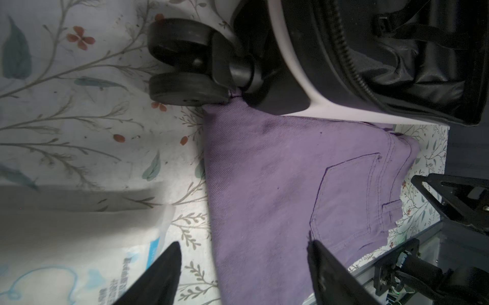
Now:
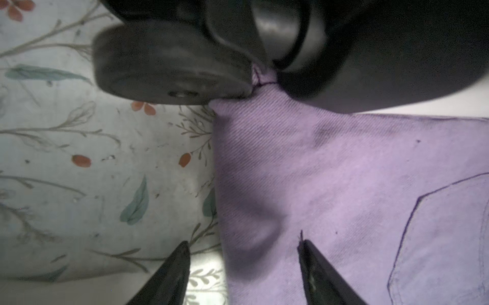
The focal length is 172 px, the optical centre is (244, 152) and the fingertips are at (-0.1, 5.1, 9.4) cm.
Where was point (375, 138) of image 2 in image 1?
[296, 130]
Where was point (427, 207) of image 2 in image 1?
[332, 174]
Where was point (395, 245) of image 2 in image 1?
[313, 197]
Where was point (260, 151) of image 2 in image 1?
[232, 134]
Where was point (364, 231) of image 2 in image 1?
[294, 187]
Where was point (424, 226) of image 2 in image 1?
[331, 186]
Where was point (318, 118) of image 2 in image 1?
[265, 117]
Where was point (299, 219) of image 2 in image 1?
[255, 179]
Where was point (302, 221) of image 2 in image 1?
[257, 180]
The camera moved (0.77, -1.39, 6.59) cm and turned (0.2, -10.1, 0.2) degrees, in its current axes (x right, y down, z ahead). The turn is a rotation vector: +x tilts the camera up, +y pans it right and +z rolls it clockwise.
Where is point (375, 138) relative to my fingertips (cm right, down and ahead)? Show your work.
Same point in image 1: (296, 130)
Lens distortion: small
Without the rotation = (296, 130) rotated by (-0.2, 10.1, -0.2) degrees = (331, 129)
Disparity in x = 331 - 375 = -44 px
Pixels from centre = 331 - 244 = 87 px
Depth = (focal length × move right - pixels from centre × move ahead) / disparity = (172 × 0.77 - 87 × 6.59) / (-44) = (132.44 - 573.33) / (-44) = -440.89 / (-44) = 10.0 cm
Right of the camera = (x - centre x) × depth / focal length = (375 - 244) × 10.0 / 172 = 7.6 cm
Down from the camera = (y - centre y) × depth / focal length = (138 - 152) × 10.0 / 172 = -0.8 cm
From the fingertips = (right, down, depth) - fingertips = (7.6, -0.8, 10.0) - (-0.1, 5.1, 9.4) = (7.7, -5.9, 0.6) cm
Between the fingers? no
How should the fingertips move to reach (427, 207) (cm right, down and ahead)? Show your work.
Same point in image 1: (332, 174)
Lens distortion: small
Without the rotation = (332, 174) rotated by (-0.2, 10.1, -0.2) degrees = (375, 177)
Disparity in x = 375 - 427 = -52 px
Pixels from centre = 375 - 244 = 131 px
Depth = (focal length × move right - pixels from centre × move ahead) / disparity = (172 × 0.77 - 131 × 6.59) / (-52) = (132.44 - 863.29) / (-52) = -730.85 / (-52) = 14.1 cm
Right of the camera ≈ 15.0 cm
Down from the camera ≈ 4.2 cm
From the fingertips = (right, down, depth) - fingertips = (15.0, 4.2, 14.1) - (-0.1, 5.1, 9.4) = (15.1, -0.9, 4.7) cm
Between the fingers? no
